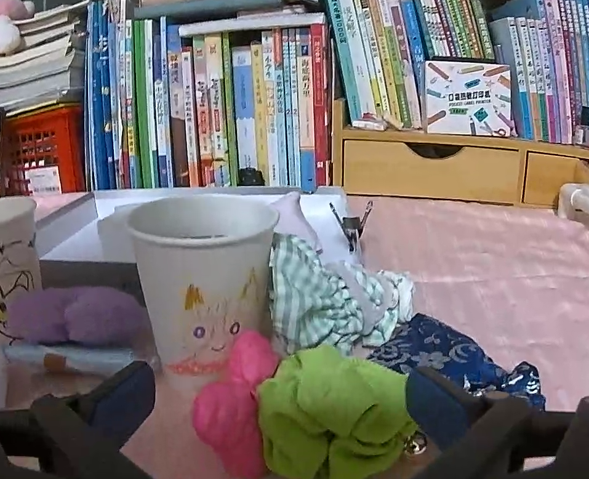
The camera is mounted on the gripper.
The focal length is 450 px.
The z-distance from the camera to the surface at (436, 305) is 0.312 m.
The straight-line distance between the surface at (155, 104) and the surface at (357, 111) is 0.284 m.
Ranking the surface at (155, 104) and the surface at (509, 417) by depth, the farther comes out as the surface at (155, 104).
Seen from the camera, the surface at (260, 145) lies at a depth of 0.643 m.
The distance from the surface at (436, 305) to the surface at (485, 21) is 0.465 m.
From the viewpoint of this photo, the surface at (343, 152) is 0.573 m away.
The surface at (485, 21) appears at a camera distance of 0.559 m.
